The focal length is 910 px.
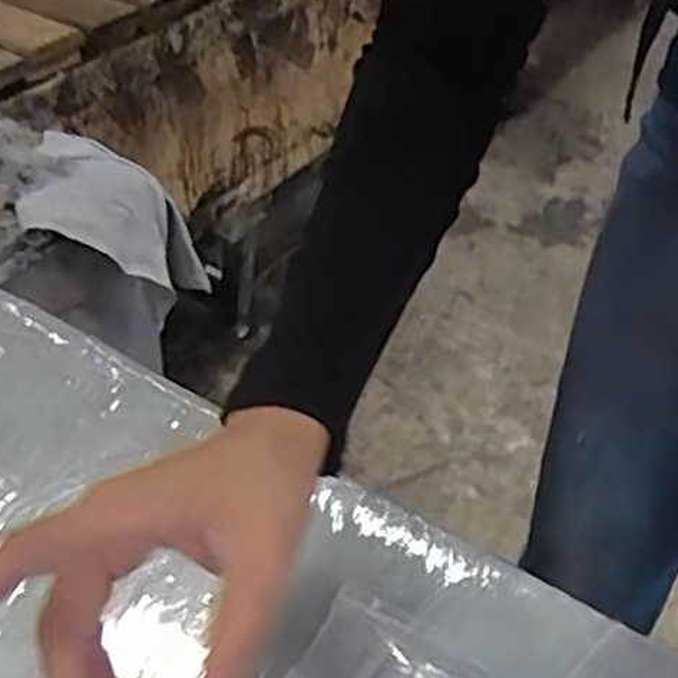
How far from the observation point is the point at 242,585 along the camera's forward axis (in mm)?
292

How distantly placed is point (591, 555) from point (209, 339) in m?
1.114

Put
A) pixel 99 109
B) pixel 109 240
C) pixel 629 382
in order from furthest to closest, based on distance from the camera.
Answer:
pixel 99 109, pixel 109 240, pixel 629 382

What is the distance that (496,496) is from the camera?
138.9 centimetres

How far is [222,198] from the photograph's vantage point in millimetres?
1498

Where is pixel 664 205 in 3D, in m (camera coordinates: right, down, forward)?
(0.176, -0.070, 0.514)

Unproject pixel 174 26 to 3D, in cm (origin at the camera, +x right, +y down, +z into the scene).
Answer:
(-22.0, -40.6, 128.4)

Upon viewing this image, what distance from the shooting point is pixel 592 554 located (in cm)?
59.7

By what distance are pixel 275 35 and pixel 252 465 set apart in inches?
49.62

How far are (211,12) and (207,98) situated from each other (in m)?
0.112

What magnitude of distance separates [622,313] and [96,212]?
577 millimetres

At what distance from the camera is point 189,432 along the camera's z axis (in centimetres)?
50.9

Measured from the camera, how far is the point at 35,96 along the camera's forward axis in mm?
1097

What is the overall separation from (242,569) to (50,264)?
0.673 metres

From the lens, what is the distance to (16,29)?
4.050ft

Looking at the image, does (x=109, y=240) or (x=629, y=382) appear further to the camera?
(x=109, y=240)

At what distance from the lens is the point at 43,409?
494mm

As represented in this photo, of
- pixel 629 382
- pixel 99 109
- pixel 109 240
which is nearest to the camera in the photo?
pixel 629 382

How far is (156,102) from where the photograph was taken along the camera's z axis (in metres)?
1.277

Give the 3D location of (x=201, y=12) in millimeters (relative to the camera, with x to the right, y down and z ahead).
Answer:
(-189, -437, 1324)

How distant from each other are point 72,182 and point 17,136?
152 mm

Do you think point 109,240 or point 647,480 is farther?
point 109,240

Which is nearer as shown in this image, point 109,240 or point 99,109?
point 109,240
